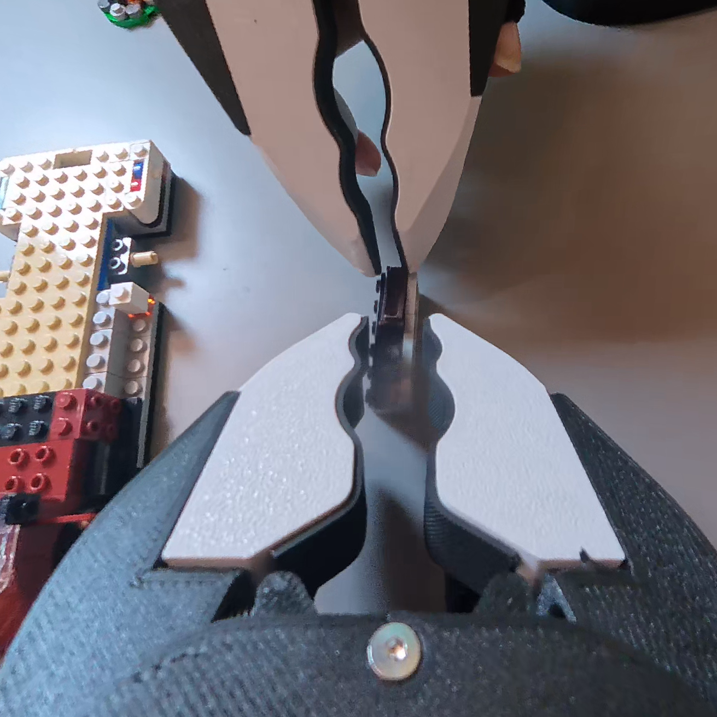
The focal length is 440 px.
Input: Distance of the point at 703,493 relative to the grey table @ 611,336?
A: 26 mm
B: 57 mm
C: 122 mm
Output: B
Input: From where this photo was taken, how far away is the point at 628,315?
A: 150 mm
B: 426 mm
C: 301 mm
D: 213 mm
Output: A
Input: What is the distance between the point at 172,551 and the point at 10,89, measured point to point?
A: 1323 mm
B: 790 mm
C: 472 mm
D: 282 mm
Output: D
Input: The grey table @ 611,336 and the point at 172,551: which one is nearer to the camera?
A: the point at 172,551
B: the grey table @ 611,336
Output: A
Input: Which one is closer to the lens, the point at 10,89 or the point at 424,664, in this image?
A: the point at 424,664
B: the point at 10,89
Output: A
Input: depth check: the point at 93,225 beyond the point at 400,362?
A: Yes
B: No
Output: A
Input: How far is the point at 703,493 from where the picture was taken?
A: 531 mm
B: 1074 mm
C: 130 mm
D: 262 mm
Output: C
